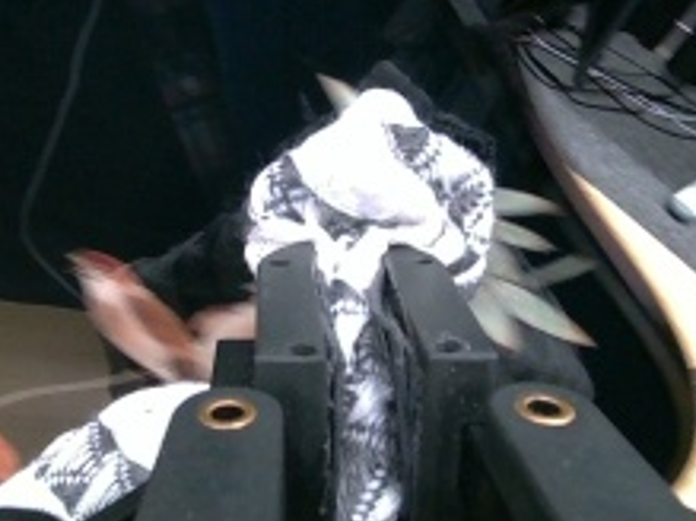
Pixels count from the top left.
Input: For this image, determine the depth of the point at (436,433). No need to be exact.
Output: 8 centimeters
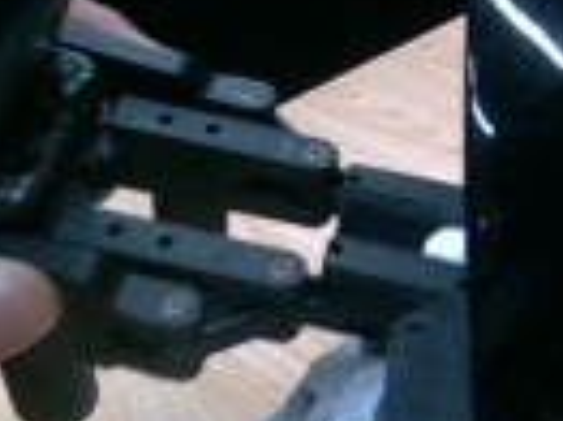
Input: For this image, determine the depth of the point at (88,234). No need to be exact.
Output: 19 centimeters
